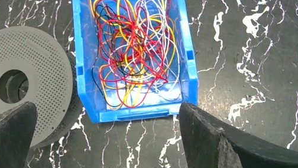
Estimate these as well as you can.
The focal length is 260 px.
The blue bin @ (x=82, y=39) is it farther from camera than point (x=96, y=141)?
nope
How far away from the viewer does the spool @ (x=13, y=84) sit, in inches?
From where the picture was taken, the spool @ (x=13, y=84) is about 16.5 in away.
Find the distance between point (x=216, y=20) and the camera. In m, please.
From the viewpoint of this photo, point (x=216, y=20) is 0.446 m away.
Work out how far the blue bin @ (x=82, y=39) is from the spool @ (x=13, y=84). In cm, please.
Between the blue bin @ (x=82, y=39) and the spool @ (x=13, y=84), the distance is 17.5 cm.
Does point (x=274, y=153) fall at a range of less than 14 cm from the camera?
yep
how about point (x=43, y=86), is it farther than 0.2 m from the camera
yep
